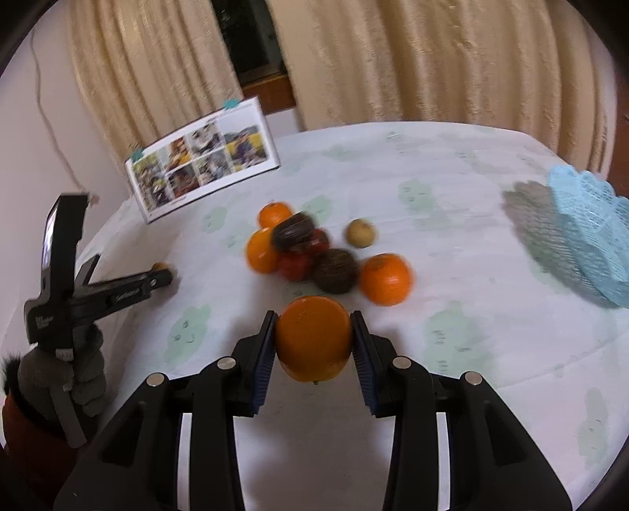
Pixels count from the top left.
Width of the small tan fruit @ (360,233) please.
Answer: ~2.8 cm.
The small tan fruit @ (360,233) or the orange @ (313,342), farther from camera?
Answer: The small tan fruit.
